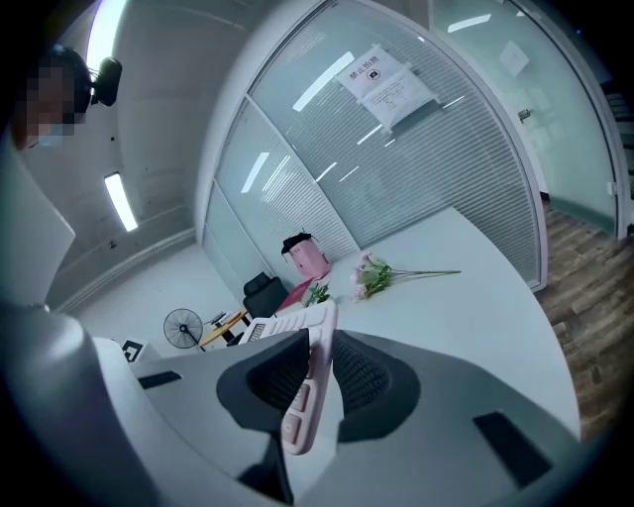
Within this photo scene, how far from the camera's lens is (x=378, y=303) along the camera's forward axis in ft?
1.251

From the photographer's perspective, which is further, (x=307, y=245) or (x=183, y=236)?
(x=183, y=236)

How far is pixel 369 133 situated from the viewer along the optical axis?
0.681 meters

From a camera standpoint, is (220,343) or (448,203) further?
(220,343)

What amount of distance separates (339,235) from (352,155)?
53.5cm

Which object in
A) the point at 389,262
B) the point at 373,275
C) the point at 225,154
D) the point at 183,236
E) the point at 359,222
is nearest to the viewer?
the point at 373,275

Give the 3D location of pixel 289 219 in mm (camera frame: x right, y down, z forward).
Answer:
(-261, -317, 1264)

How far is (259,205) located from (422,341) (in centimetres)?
157.0

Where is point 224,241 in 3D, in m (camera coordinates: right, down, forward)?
(-1.588, -0.245, 2.238)

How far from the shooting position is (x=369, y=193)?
2.779 feet

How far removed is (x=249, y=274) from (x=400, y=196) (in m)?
2.242

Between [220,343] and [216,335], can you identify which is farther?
[220,343]

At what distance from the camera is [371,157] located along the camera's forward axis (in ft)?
2.436

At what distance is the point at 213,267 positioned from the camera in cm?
329.4

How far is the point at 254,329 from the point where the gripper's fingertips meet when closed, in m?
0.127

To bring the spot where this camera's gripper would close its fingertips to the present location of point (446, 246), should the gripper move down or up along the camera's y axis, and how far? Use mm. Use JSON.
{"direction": "up", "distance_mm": 84}

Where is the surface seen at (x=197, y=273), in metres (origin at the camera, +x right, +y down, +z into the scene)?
(-2.978, 0.440, 3.042)

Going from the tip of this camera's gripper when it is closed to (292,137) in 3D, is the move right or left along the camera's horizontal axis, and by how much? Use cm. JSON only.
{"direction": "left", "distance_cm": 18.9}

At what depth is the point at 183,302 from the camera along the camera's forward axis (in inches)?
104.50

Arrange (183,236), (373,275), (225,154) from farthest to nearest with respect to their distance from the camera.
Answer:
(183,236) > (225,154) > (373,275)

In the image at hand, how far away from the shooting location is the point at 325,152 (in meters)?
0.856

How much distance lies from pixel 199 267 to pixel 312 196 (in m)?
3.641

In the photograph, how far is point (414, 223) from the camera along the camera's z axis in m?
0.774

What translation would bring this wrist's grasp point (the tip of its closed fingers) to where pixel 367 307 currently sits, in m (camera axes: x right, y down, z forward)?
(0.141, 0.094, 0.296)

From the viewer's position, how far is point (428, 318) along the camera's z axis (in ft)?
0.773

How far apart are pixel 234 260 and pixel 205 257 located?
5.681 ft

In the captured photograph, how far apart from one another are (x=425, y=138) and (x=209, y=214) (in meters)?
2.925
